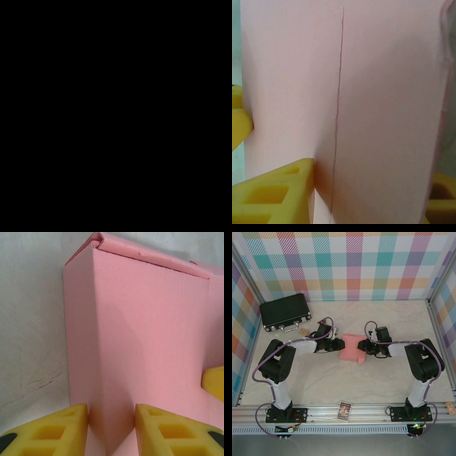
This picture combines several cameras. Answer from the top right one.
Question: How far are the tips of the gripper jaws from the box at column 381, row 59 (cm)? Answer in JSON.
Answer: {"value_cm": 5.5}

